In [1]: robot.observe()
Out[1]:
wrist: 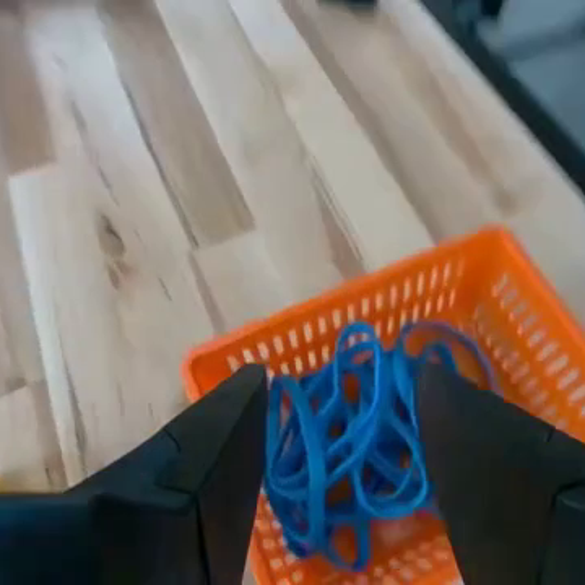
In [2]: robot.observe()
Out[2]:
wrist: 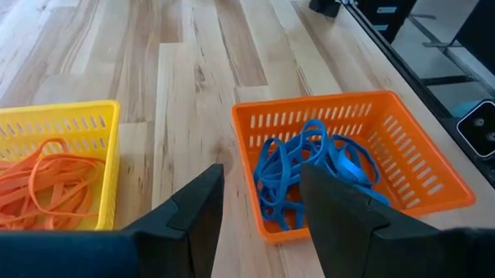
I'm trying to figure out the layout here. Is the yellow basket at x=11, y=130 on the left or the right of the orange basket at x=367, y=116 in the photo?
left
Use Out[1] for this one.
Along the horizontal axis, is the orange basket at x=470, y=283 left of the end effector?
no
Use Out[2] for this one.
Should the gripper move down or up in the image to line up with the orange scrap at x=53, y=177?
down
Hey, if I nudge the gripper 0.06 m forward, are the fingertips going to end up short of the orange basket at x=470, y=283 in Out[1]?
yes
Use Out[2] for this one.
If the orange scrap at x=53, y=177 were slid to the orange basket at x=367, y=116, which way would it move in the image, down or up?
up
